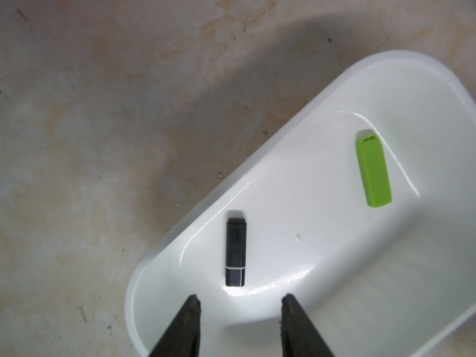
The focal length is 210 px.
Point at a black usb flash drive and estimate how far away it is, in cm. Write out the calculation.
Position in the image: (235, 253)
Endpoints: (234, 286), (236, 217)
Span in pixels = √((236 − 234)² + (286 − 217)²) = 69 px
Real span ≈ 5.8 cm
Depth = focal length × real span ÷ span in pixels = 210 × 5.8 ÷ 69 = 17.7 cm
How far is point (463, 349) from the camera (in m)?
0.209
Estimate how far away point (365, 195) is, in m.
0.185
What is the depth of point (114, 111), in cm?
17.6
